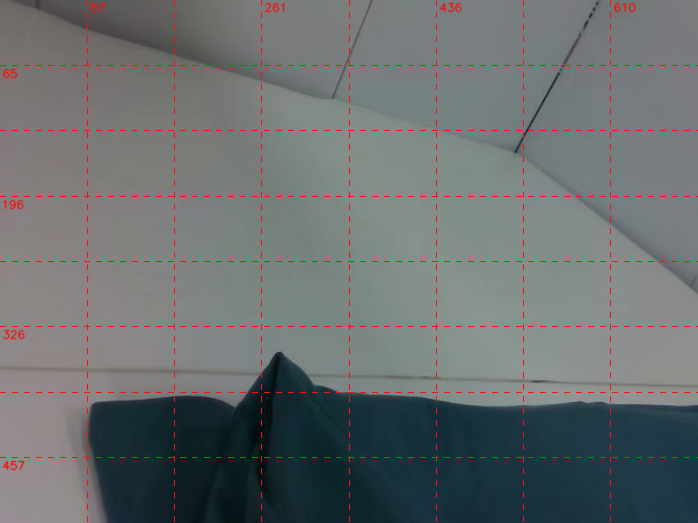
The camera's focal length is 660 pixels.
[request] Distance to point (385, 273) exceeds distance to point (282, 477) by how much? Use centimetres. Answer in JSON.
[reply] {"answer_cm": 24.4}
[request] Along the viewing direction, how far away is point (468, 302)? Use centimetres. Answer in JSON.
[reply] {"answer_cm": 56.4}
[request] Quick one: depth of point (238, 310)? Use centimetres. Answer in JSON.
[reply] {"answer_cm": 41.6}
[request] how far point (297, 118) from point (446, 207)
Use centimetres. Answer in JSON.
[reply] {"answer_cm": 21.4}
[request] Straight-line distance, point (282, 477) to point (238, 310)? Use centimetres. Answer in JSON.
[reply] {"answer_cm": 13.8}
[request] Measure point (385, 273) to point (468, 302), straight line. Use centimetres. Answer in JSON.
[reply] {"answer_cm": 7.7}
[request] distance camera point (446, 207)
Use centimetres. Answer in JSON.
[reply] {"answer_cm": 75.7}
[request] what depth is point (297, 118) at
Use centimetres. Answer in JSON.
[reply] {"answer_cm": 81.3}
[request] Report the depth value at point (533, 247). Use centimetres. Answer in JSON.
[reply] {"answer_cm": 76.5}
